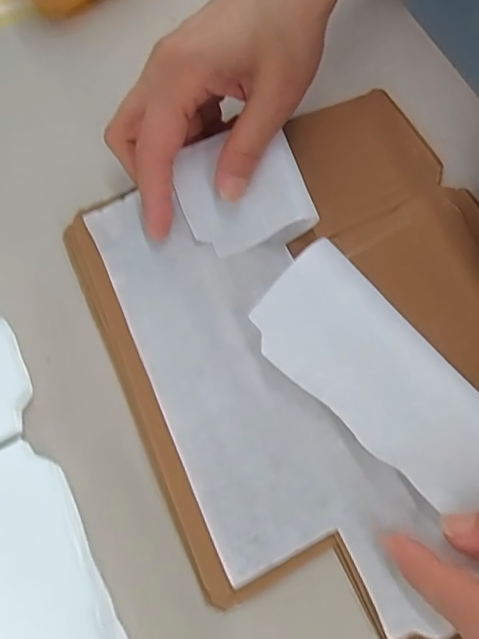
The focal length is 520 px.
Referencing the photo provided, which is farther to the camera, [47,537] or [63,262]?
[63,262]

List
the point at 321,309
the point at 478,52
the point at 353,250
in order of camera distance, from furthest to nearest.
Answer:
the point at 478,52 > the point at 353,250 > the point at 321,309

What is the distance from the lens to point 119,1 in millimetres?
339

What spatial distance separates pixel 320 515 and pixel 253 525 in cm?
2.8

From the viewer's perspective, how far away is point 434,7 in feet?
1.124

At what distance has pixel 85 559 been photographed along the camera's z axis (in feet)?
0.756

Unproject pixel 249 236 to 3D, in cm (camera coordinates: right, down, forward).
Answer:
(0.5, -4.3, 26.5)

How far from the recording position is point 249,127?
0.235m

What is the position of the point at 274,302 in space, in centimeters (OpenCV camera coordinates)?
(1.6, -0.8, 23.0)

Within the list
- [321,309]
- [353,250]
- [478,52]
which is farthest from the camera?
[478,52]

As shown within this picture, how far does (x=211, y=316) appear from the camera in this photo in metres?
0.259

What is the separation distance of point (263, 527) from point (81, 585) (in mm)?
72

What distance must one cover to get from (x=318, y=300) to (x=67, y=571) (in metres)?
0.143

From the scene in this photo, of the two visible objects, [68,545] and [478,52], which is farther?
[478,52]

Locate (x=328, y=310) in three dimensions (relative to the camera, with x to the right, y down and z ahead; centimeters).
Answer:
(3.9, -0.5, 22.7)

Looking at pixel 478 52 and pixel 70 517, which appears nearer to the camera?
pixel 70 517

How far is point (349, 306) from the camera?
0.742 ft

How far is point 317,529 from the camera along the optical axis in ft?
0.745

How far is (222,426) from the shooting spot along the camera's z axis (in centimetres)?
24.1

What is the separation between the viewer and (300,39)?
0.710 ft

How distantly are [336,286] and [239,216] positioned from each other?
6.8 cm

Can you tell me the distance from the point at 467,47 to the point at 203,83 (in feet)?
0.864

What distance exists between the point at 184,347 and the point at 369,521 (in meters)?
0.110
